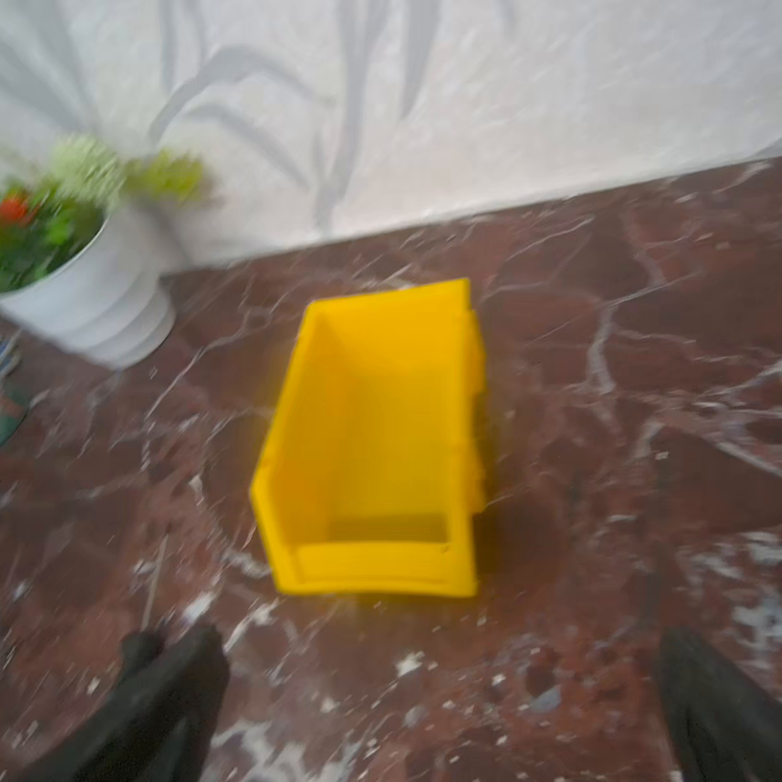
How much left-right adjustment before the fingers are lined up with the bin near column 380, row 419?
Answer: Left 4.9 cm
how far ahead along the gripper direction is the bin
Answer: 23.8 cm
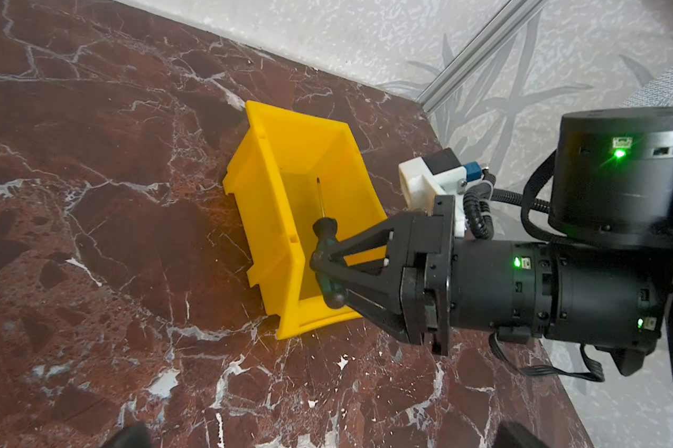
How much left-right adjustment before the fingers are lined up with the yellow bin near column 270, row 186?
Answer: Left 3.9 cm
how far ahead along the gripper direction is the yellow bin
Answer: 20.1 cm
